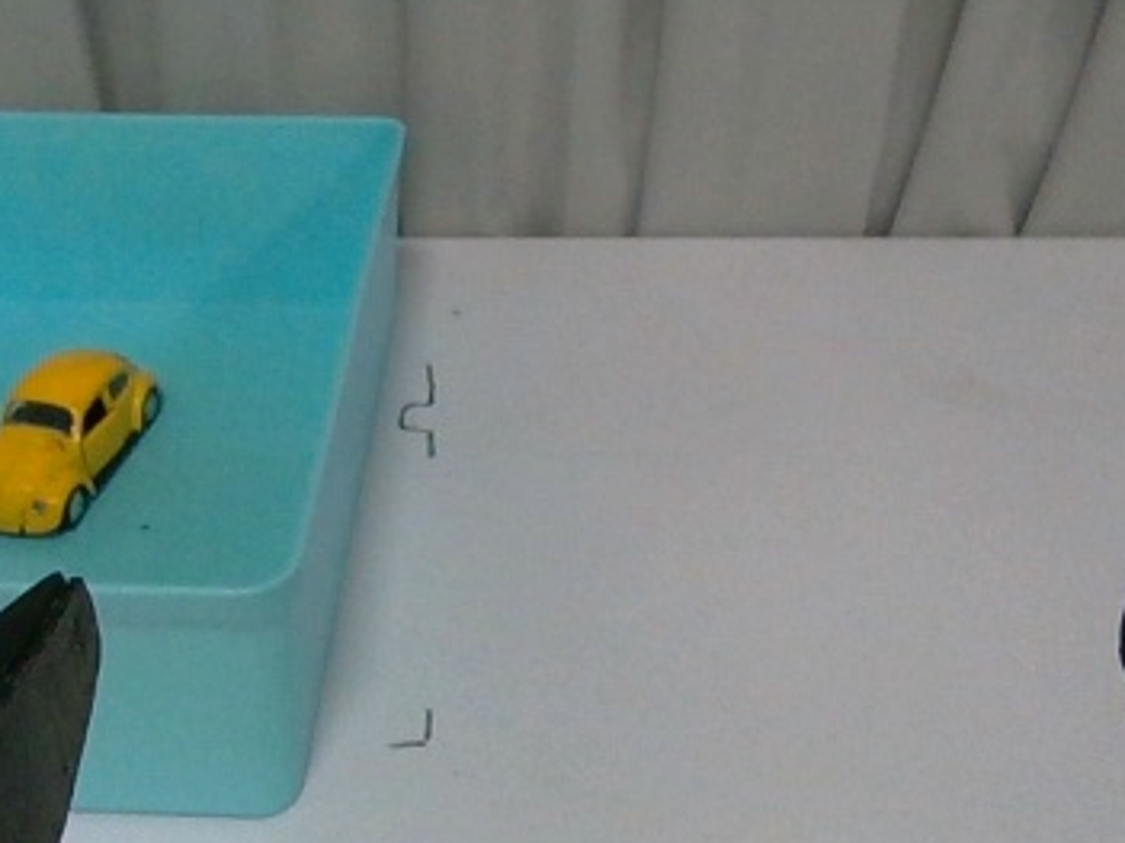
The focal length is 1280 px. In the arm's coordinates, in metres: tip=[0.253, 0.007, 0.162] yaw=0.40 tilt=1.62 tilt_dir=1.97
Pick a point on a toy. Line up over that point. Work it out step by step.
Toy: at (81, 408)
Where the gripper would land: below the picture
Gap right in the picture ~ -0.154 m
Gap up in the picture ~ 0.334 m
Picture right, in the arm's axes = (cos(yaw), sin(yaw)) = (cos(0.40), sin(0.40)) = (0.921, 0.389)
Picture up, in the arm's axes = (-sin(yaw), cos(yaw)) = (-0.389, 0.921)
Move = gap right * picture right + gap up * picture up = -0.154 * (0.921, 0.389) + 0.334 * (-0.389, 0.921) = (-0.272, 0.248) m
New position = tip + move = (0.253, 0.007) + (-0.272, 0.248) = (-0.019, 0.255) m
Length of the move = sqrt((-0.272)**2 + 0.248**2) = 0.368 m
Lined up before the move (within 0.02 m)? 0.368 >= 0.02, so no
